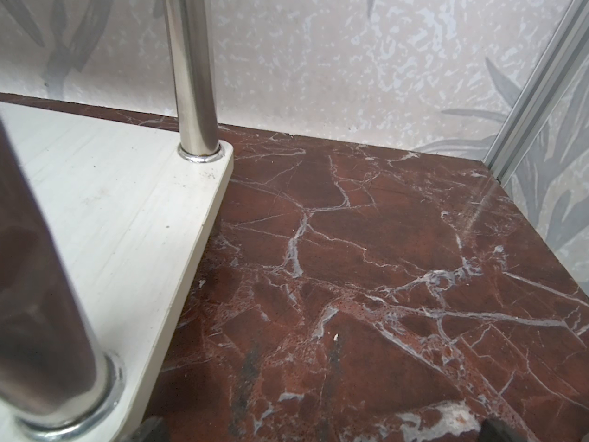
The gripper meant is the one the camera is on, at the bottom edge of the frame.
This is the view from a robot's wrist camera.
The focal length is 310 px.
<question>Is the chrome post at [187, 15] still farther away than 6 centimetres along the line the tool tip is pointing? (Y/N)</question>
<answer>Y</answer>
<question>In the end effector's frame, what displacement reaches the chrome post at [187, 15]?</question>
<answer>Go 68 millimetres left, 119 millimetres up and 144 millimetres forward.</answer>
